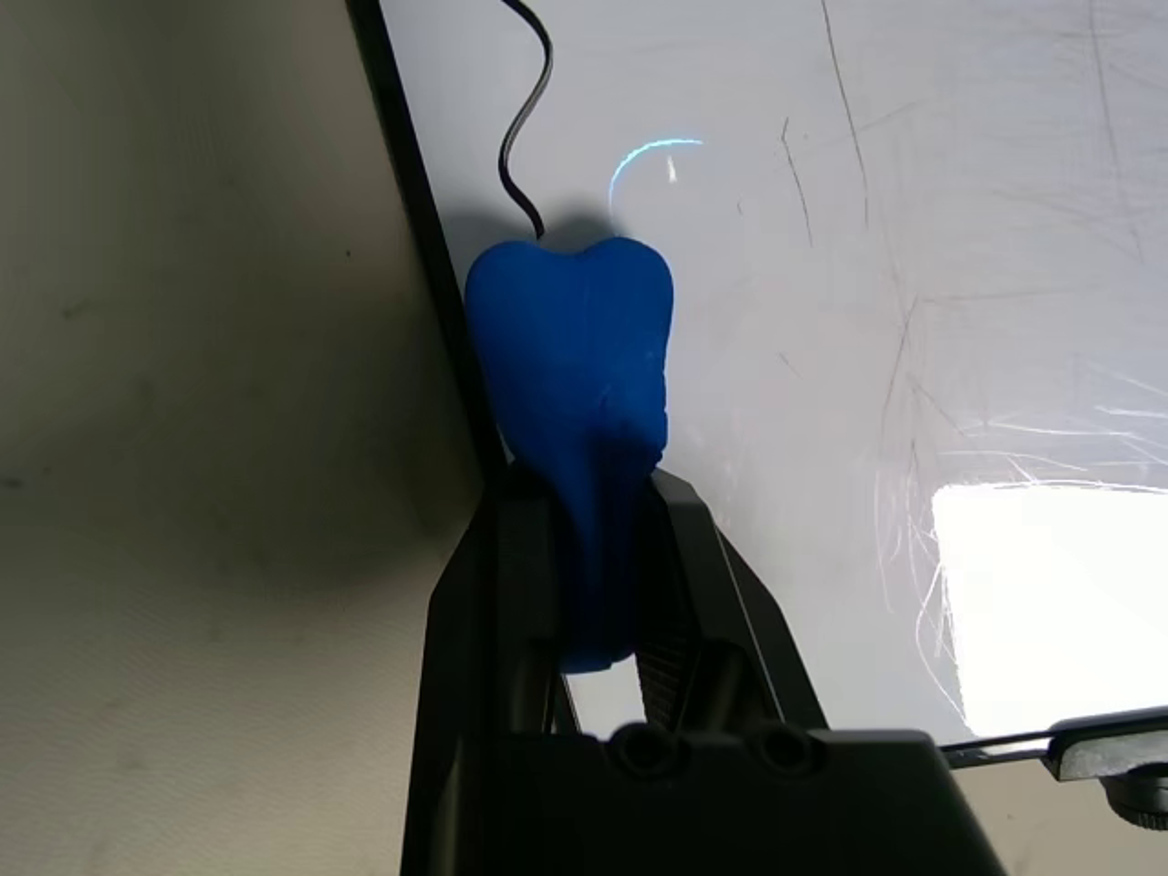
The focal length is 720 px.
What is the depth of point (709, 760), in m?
0.06
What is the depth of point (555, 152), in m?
0.13
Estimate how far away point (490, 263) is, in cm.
11.5
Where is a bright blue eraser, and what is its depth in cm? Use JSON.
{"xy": [570, 384], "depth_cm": 11.8}
